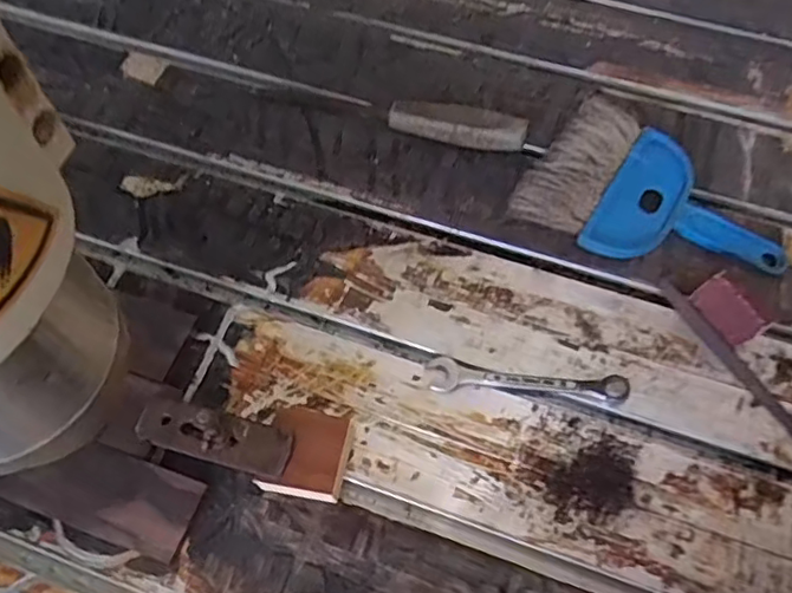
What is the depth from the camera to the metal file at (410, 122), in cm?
53.8
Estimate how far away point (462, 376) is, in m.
0.431
